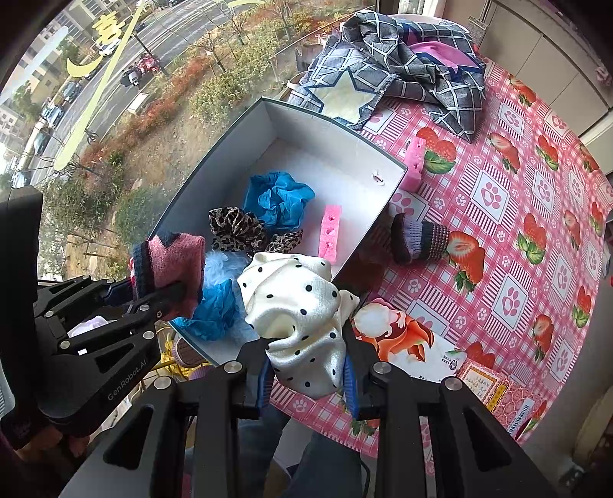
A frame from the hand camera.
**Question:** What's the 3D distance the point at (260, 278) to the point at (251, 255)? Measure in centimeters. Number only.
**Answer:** 20.4

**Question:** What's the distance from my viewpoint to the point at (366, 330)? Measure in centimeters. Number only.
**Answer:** 23.3

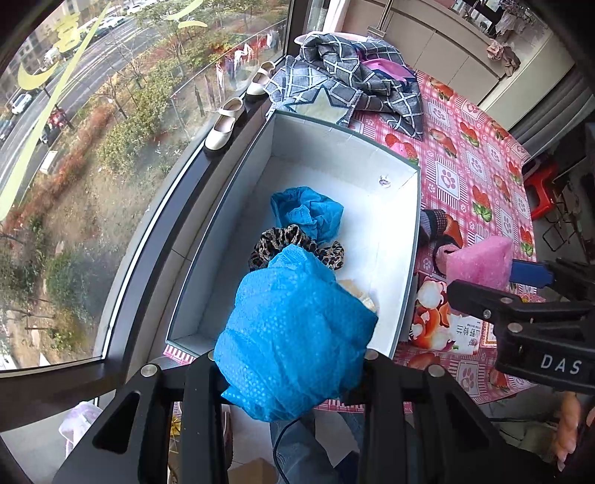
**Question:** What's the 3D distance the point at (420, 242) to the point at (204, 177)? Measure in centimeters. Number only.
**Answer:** 70.2

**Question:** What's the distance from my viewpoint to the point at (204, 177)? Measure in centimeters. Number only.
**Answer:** 72.7

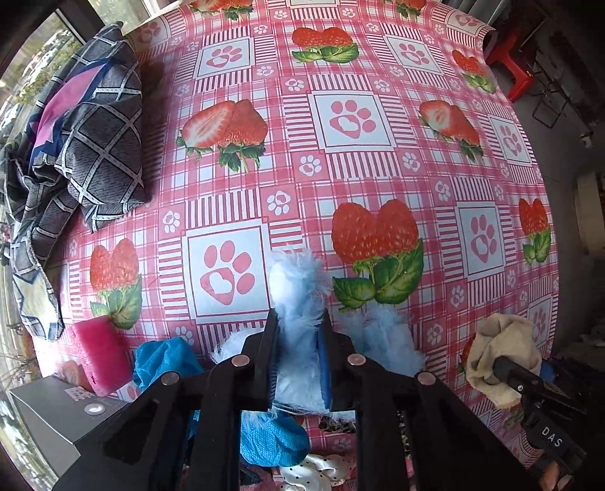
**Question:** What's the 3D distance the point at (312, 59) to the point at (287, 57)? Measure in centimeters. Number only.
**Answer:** 2.8

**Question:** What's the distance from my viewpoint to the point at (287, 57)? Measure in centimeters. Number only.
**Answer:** 18.8

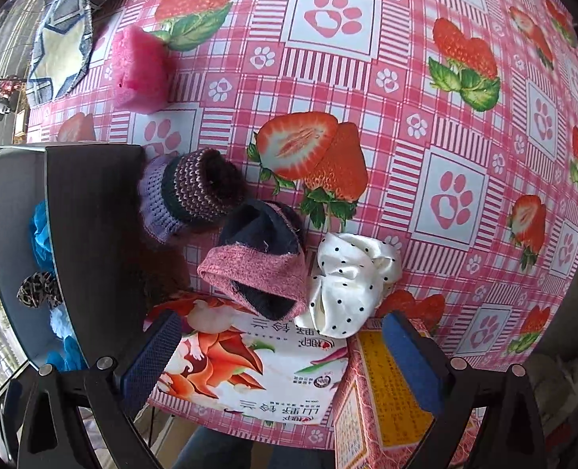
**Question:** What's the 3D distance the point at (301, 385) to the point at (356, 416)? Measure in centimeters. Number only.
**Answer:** 4.6

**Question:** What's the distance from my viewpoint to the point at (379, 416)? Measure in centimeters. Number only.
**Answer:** 11.1

